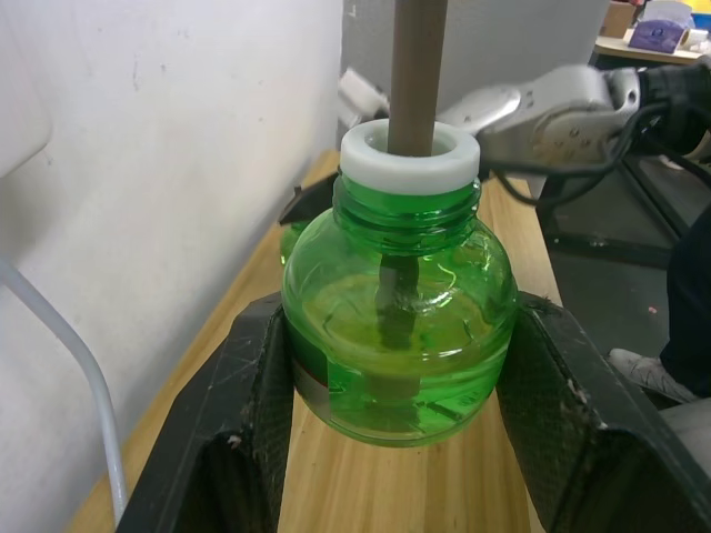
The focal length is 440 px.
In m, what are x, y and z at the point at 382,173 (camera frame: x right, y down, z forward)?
(0.004, -0.013, 0.064)

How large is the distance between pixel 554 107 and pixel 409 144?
0.242m

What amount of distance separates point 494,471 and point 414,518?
0.059 m

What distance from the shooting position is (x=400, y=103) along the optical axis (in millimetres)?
65

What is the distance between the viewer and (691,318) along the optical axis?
0.874m

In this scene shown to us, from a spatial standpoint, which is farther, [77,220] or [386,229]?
[77,220]

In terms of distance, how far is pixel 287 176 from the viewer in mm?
525

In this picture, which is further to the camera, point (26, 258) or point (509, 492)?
point (509, 492)

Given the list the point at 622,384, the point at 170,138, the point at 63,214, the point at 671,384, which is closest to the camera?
the point at 622,384

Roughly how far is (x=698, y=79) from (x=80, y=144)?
1.200 ft

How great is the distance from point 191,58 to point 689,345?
41.99 inches

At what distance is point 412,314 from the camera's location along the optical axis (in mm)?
71

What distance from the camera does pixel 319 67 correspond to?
57.3 cm

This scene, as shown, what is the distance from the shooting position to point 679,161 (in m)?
0.289

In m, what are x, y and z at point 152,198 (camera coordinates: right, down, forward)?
(-0.133, -0.044, 0.292)

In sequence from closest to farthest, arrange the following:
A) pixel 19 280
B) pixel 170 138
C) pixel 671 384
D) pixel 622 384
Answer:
pixel 622 384 < pixel 19 280 < pixel 170 138 < pixel 671 384

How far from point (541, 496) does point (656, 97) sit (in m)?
0.292

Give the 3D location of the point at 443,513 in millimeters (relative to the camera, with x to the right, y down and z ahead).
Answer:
(51, 139, 242)

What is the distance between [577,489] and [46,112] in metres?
0.202

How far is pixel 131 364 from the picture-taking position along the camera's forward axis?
0.300 meters

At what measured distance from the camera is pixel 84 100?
0.222 m

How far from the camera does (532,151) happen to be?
28.3 centimetres

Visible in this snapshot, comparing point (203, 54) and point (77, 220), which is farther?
point (203, 54)
